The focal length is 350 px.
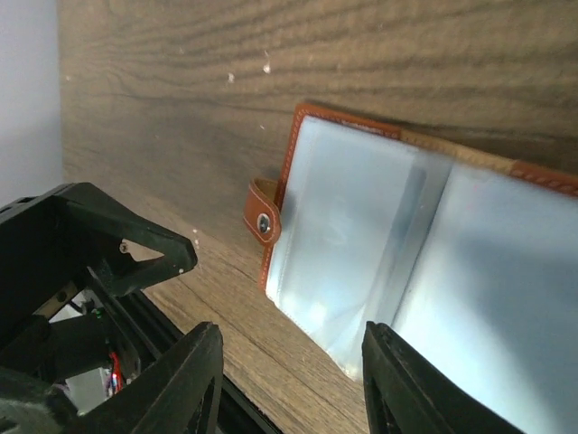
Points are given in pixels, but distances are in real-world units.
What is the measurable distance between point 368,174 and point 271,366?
134 millimetres

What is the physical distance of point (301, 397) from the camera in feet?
0.622

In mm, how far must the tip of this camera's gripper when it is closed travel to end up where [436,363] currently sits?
51

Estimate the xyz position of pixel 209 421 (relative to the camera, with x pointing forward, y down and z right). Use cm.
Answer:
(8.8, 5.1, -1.9)

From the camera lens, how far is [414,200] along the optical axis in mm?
118

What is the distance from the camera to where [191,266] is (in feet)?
0.546

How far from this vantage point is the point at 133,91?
0.319 m

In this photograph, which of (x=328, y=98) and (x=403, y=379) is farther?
(x=328, y=98)

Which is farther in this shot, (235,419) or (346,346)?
(235,419)

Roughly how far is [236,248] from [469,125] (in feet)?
0.488

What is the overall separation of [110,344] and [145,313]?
0.265ft

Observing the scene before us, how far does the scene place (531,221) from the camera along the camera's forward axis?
0.089 meters

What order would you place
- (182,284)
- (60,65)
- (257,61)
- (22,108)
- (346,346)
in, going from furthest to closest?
1. (22,108)
2. (60,65)
3. (182,284)
4. (257,61)
5. (346,346)

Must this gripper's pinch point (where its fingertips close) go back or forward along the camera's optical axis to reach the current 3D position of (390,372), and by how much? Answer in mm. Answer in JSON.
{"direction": "back", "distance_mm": 20}

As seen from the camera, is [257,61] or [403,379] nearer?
[403,379]

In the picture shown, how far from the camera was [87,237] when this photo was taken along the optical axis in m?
0.181

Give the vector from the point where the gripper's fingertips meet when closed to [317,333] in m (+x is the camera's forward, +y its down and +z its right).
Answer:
(0.064, 0.018, 0.012)

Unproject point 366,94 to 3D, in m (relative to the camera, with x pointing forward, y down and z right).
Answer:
(0.144, -0.050, 0.032)

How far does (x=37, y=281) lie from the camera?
174 millimetres

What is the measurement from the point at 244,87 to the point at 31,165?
1.773ft

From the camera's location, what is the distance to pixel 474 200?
0.336 feet

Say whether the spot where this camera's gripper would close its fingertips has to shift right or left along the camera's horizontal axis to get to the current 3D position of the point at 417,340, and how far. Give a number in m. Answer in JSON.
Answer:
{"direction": "right", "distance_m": 0.042}

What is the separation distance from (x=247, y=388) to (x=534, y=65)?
222 millimetres

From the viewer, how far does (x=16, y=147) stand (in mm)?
553

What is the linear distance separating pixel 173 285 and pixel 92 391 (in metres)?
0.360

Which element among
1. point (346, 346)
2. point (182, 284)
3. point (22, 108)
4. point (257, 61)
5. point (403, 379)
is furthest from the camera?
point (22, 108)

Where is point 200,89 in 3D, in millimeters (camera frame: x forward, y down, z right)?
(235, -85, -58)
